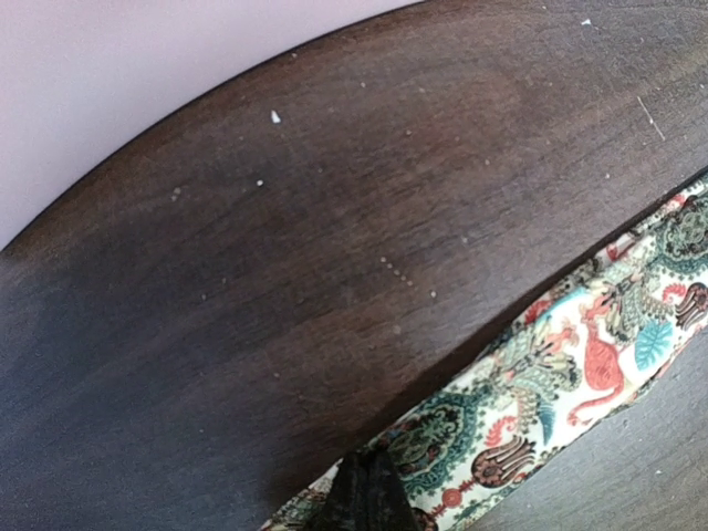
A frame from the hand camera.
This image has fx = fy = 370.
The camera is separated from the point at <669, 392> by 9.2 centimetres.
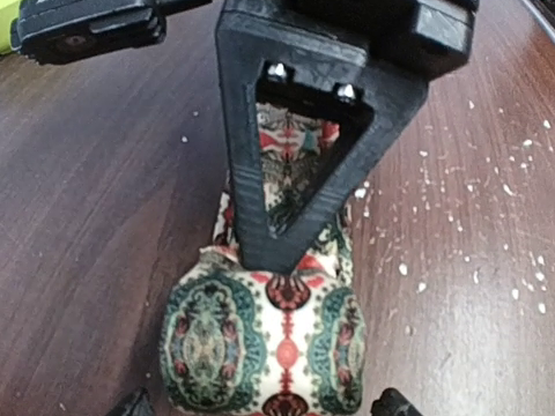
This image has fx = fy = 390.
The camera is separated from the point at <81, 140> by 19.5 centimetres.
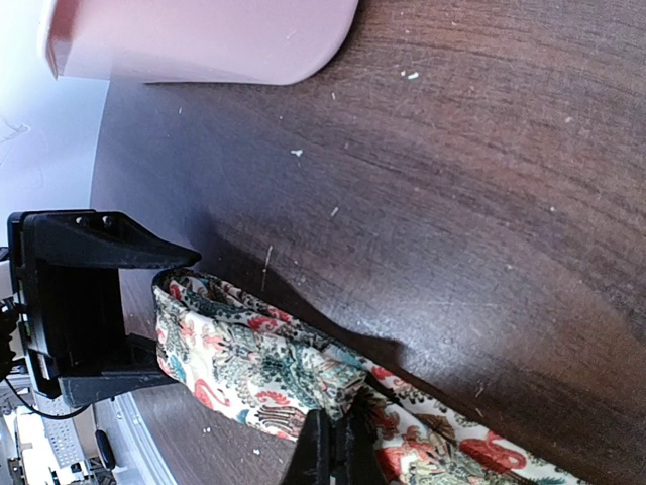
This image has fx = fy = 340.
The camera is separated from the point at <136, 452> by 31.6 centimetres.
